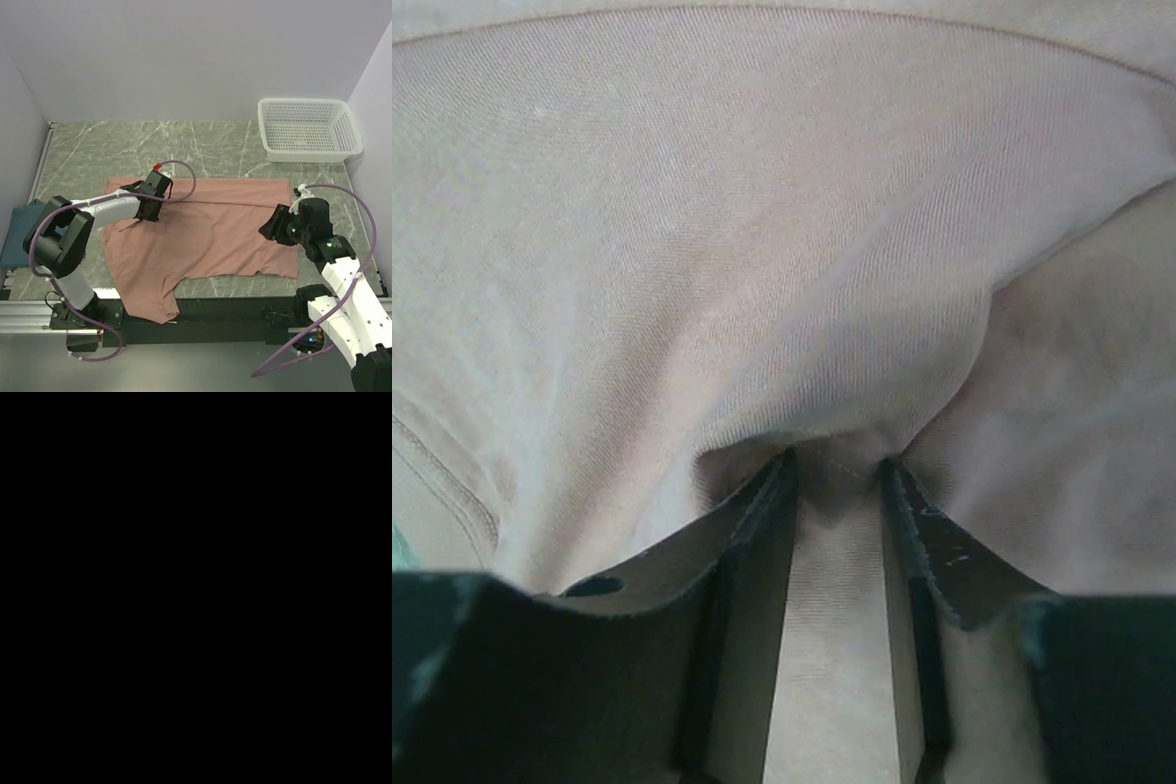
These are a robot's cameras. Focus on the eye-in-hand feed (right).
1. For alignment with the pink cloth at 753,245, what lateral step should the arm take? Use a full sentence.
The left/right displacement of the pink cloth at 753,245 relative to the tool tip is 1.8 cm to the left.
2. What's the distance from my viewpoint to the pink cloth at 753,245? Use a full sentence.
The pink cloth at 753,245 lies at roughly 13.5 cm from the camera.
